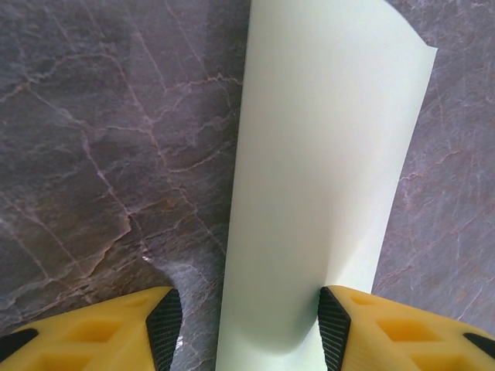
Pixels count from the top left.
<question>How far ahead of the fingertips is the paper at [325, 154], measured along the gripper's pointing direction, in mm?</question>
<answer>about 21 mm</answer>
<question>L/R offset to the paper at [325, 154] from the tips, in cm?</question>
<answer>right by 2.4 cm</answer>
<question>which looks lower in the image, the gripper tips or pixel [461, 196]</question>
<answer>the gripper tips</answer>
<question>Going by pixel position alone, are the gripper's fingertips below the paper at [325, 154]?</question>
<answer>yes</answer>
